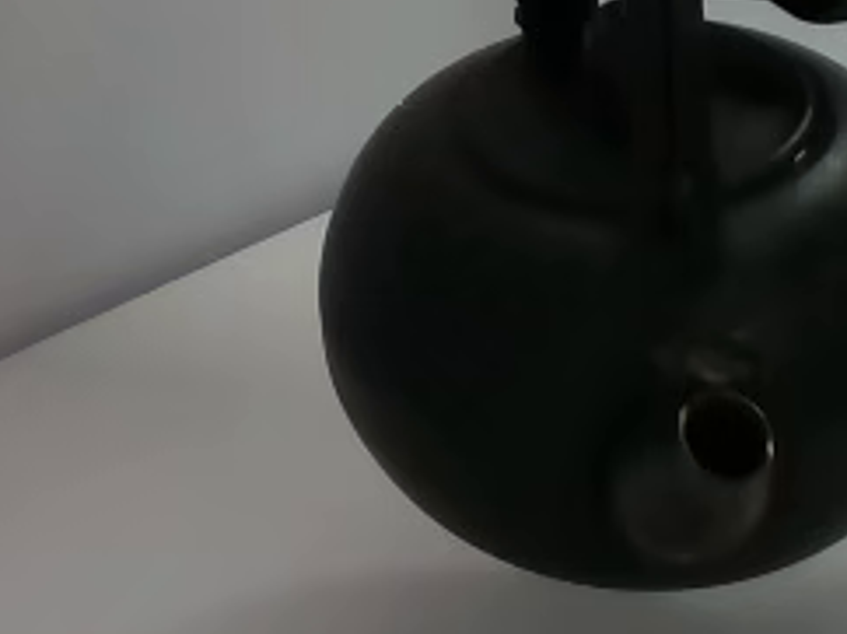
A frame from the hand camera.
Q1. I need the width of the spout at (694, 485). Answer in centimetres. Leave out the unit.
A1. 3.2

